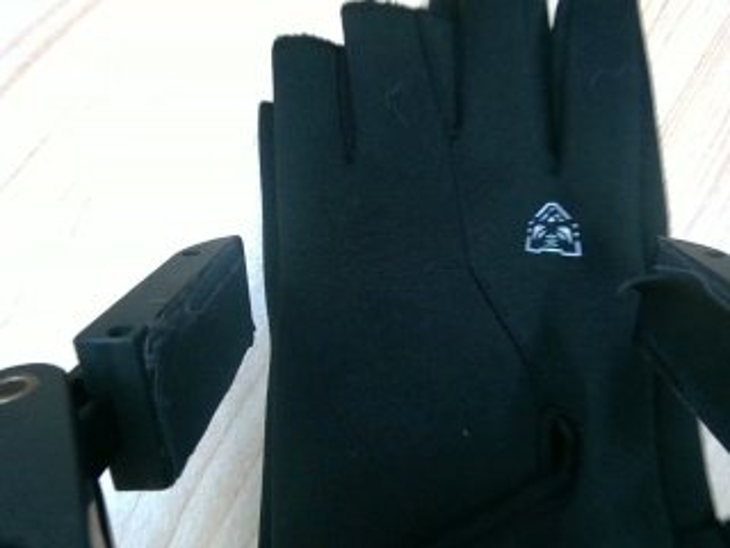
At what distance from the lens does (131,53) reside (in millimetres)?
162

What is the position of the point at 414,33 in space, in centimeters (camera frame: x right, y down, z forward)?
(1.6, -7.7, 15.8)

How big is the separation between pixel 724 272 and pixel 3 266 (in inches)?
6.68

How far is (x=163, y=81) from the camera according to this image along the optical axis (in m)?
0.159

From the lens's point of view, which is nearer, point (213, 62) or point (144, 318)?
point (144, 318)

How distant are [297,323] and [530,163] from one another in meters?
0.080

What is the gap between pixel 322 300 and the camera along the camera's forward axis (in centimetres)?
12.7

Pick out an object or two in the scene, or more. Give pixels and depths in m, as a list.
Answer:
- black glove [430, 284]: 0.128 m

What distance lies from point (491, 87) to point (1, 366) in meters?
0.155

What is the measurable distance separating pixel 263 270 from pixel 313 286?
0.047 ft

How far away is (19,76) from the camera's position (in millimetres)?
160

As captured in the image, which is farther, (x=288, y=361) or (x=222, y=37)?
(x=222, y=37)

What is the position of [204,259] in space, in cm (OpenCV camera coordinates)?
(-2.8, -0.3, 9.1)

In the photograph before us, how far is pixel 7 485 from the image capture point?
0.056 metres

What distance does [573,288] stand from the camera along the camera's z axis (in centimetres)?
12.5

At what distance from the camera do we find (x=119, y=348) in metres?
0.068

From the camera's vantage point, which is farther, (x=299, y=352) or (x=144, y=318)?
(x=299, y=352)

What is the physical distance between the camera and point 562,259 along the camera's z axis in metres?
0.128
